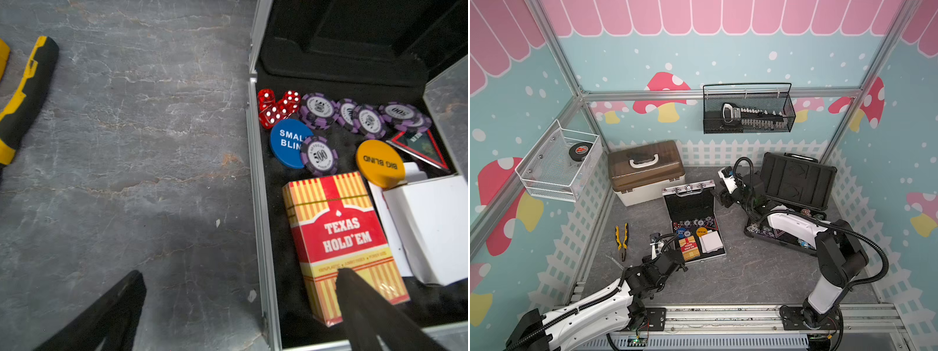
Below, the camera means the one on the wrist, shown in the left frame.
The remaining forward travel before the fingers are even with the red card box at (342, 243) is 4.3 centimeters.
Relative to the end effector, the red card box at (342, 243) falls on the right.
